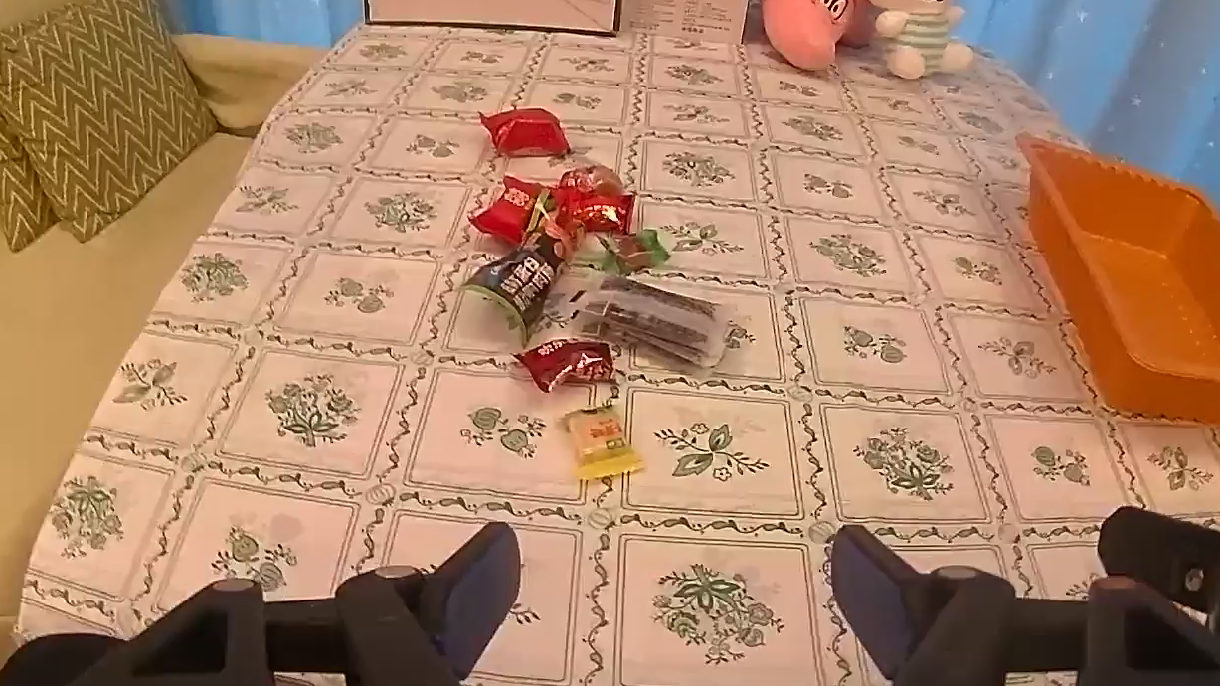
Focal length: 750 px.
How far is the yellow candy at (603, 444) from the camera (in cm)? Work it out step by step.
Real span ≈ 3.5 cm
Endpoints: (596, 407), (610, 478)
Apparent span = √((610 − 596)² + (478 − 407)²) = 72 px
Depth = focal length × real span ÷ apparent span = 750 × 3.5 ÷ 72 = 36.5 cm
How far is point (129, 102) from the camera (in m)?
0.937
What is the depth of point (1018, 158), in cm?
65.4
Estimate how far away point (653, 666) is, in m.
0.281
